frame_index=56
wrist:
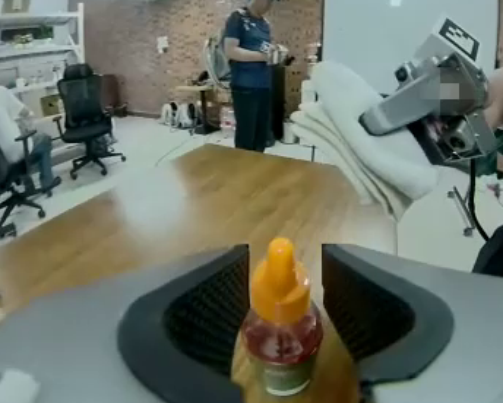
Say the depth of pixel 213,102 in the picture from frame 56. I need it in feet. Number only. 10.8
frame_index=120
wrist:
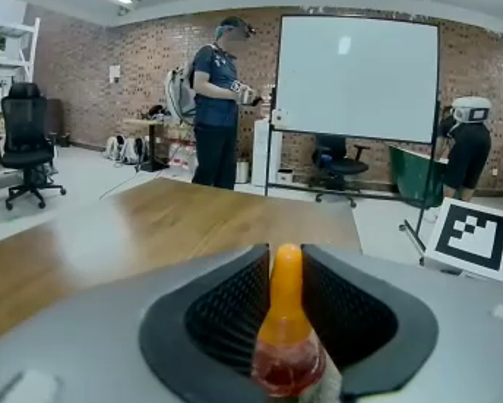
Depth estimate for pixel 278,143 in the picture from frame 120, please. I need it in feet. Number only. 9.3
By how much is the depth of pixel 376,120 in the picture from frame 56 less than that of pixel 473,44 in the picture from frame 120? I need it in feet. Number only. 4.7
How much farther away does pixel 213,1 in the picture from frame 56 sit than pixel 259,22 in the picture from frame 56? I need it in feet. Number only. 4.5
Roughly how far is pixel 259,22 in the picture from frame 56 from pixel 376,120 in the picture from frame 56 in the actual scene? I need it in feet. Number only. 5.1
